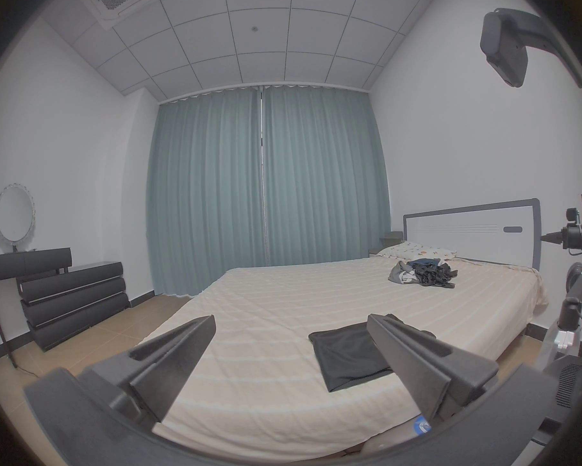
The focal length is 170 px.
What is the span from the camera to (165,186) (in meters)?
1.831

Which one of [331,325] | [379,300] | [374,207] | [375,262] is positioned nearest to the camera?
[331,325]

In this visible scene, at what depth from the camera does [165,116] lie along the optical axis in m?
1.798

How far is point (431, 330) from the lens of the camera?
377mm

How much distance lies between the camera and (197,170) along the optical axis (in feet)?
6.126

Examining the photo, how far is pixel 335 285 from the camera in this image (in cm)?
93.5

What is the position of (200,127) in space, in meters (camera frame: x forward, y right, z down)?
(1.861, -1.225, -1.448)

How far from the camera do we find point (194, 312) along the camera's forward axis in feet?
2.012

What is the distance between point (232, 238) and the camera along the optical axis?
1.905 meters

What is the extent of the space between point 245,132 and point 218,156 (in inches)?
18.02

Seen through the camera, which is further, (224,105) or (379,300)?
(224,105)

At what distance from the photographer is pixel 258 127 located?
1.931m

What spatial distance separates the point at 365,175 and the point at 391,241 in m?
0.934

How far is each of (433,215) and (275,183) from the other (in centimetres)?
177.0

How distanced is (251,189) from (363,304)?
1.712m

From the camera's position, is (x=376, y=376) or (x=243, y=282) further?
(x=243, y=282)

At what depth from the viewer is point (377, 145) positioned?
6.752 feet

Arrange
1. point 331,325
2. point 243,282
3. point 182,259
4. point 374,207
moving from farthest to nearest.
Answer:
point 374,207 → point 182,259 → point 243,282 → point 331,325

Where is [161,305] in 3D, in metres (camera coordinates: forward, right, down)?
(1.447, -1.430, 0.794)

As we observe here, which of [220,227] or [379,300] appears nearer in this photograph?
[379,300]

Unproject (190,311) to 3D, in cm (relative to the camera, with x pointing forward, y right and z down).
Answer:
(61.5, -43.8, 34.2)

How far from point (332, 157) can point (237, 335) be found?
2.142 metres

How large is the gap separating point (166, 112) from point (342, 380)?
3.298 meters
